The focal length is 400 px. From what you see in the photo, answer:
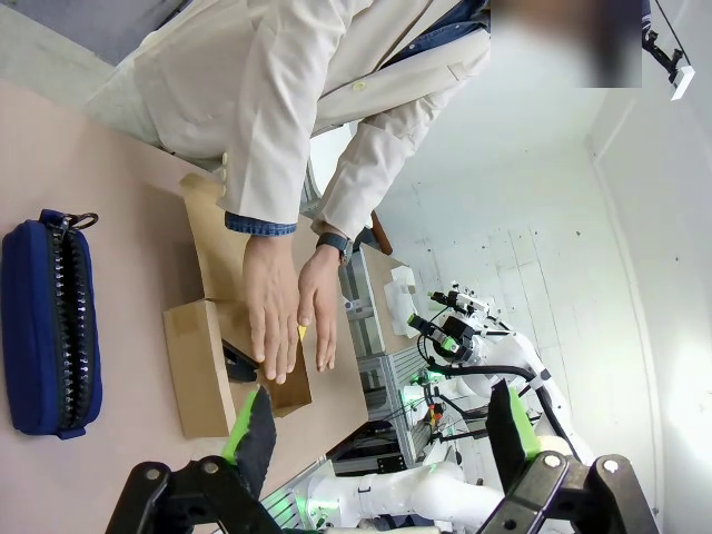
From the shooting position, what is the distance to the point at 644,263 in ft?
8.407

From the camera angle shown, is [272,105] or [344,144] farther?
[344,144]

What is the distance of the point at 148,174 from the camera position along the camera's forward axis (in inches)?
22.05

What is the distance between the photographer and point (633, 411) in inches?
109.25

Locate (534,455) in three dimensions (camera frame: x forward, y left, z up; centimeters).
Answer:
(10.1, -5.2, -5.3)

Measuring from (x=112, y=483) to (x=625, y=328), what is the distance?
3564 millimetres

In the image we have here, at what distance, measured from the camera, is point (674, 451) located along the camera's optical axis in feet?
7.763

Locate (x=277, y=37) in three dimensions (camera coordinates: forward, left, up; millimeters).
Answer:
(425, 96, 286)

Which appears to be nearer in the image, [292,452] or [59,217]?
[59,217]

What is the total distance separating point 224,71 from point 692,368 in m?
3.050

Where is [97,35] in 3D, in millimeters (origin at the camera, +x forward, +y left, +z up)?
(1466, 1299, 1193)

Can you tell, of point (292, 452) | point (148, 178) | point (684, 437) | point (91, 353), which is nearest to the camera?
point (91, 353)

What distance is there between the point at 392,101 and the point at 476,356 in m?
0.589

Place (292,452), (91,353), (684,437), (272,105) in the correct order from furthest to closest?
(684,437) → (292,452) → (272,105) → (91,353)

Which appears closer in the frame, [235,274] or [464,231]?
[235,274]

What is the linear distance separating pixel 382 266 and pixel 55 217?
2035 millimetres

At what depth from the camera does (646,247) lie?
96.61 inches

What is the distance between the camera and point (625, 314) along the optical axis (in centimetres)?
285.4

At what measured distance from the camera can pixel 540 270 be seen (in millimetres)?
3116

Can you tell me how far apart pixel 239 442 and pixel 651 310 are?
346.1 centimetres

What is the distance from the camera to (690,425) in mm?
2072

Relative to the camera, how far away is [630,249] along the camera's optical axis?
277.8 cm

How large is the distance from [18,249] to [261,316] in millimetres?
295
